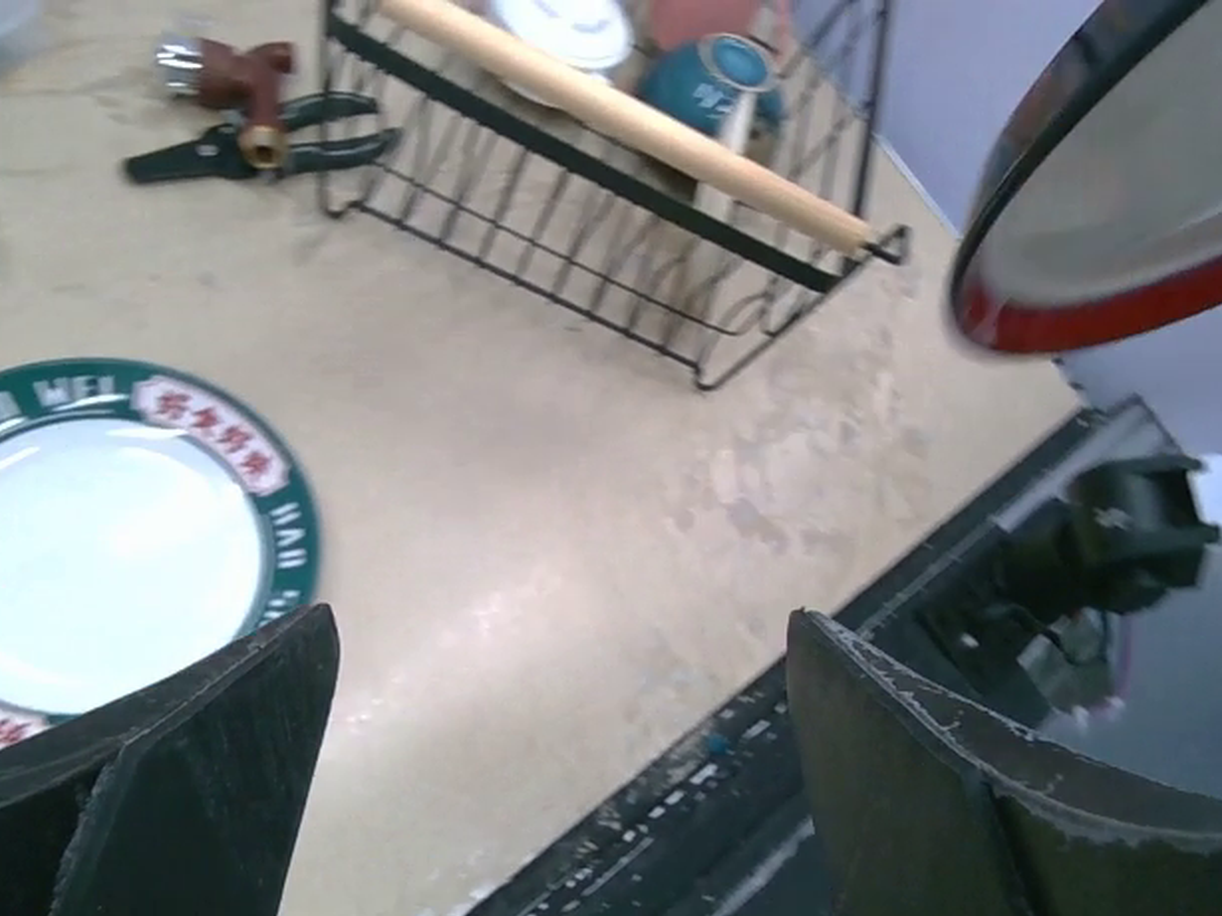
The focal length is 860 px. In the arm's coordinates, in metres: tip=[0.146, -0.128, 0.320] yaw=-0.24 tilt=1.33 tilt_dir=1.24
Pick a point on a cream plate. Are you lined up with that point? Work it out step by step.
Cream plate: pixel (72, 537)
Where the gripper would land if lowered straight down: (346, 810)
Offset right in the picture ~ -0.144 m
Offset up in the picture ~ 0.115 m
Picture right, in the arm's axes = (cos(yaw), sin(yaw)) = (cos(-0.24), sin(-0.24)) = (0.971, -0.238)
Picture up, in the arm's axes = (-sin(yaw), cos(yaw)) = (0.238, 0.971)
Move = offset right * picture right + offset up * picture up = -0.144 * (0.971, -0.238) + 0.115 * (0.238, 0.971) = (-0.112, 0.146) m
New position = tip + move = (0.146, -0.128) + (-0.112, 0.146) = (0.034, 0.018) m
Distance to move = sqrt((-0.112)**2 + 0.146**2) = 0.184 m
Lined up (within 0.02 m)? 0.184 >= 0.02, so no
